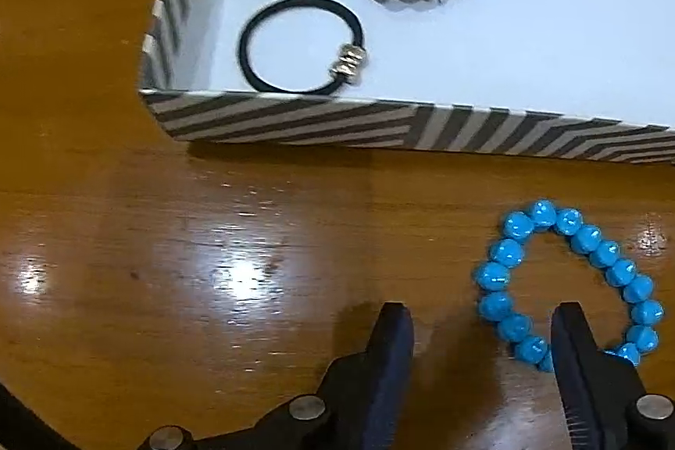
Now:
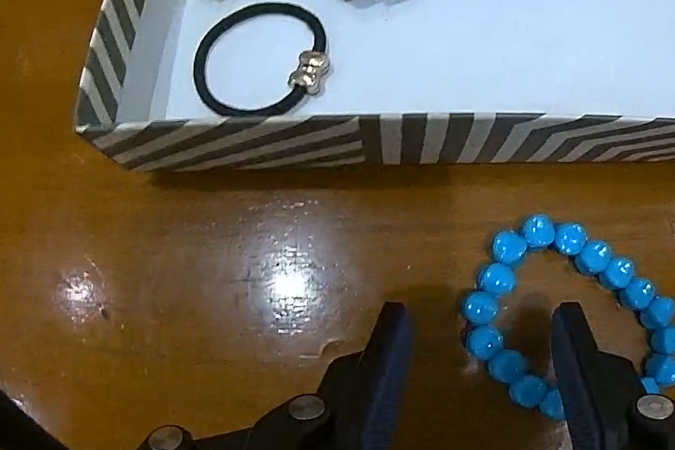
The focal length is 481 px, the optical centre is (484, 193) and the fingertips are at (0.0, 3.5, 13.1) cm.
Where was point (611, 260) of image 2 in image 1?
[601, 242]
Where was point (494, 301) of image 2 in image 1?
[507, 272]
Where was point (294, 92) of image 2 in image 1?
[337, 79]
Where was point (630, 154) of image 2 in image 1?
[620, 154]
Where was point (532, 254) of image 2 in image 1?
[536, 234]
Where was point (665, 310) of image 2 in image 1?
[644, 286]
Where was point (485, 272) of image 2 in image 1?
[498, 246]
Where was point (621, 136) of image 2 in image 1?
[617, 138]
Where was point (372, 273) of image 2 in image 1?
[397, 245]
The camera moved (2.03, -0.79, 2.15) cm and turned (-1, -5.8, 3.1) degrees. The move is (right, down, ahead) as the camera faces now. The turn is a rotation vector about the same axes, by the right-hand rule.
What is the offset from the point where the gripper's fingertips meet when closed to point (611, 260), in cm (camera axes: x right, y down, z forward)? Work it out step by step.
Match in image 1: (601, 242)
Lens distortion: small
With the camera's turn undone = (601, 242) rotated by (1, 5.8, -3.1) degrees = (656, 227)
Parallax in x = 656 − 611 = 45 px
Pixels from centre = 656 − 484 = 172 px
Depth = (focal length × move right − pixels from centre × move ahead) / parallax = (481 × 2.03 − 172 × 2.15) / 45 = (976.43 − 369.8) / 45 = 606.63 / 45 = 13.5 cm
Right of the camera ≈ 3.7 cm
Down from the camera ≈ 2.0 cm
Offset = (right, down, depth) − fingertips = (3.7, 2.0, 13.5) − (0.0, 3.5, 13.1) = (3.7, -1.5, 0.4) cm
Would closing now pinch that exact spot? maybe
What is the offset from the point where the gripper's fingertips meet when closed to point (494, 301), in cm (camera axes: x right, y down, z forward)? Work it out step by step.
Match in image 1: (507, 272)
Lens distortion: small
With the camera's turn undone = (507, 272) rotated by (1, 5.8, -3.1) degrees = (560, 261)
Parallax in x = 560 − 494 = 66 px
Pixels from centre = 560 − 484 = 76 px
Depth = (focal length × move right − pixels from centre × move ahead) / parallax = (481 × 2.03 − 76 × 2.15) / 66 = (976.43 − 163.4) / 66 = 813.03 / 66 = 12.3 cm
Right of the camera = (x − centre x) × depth / focal length = (494 − 484) × 12.3 / 481 = 0.3 cm
Down from the camera = (y − centre y) × depth / focal length = (301 − 193) × 12.3 / 481 = 2.8 cm
Offset = (right, down, depth) − fingertips = (0.3, 2.8, 12.3) − (0.0, 3.5, 13.1) = (0.3, -0.7, -0.8) cm
Would closing now pinch that exact spot? yes
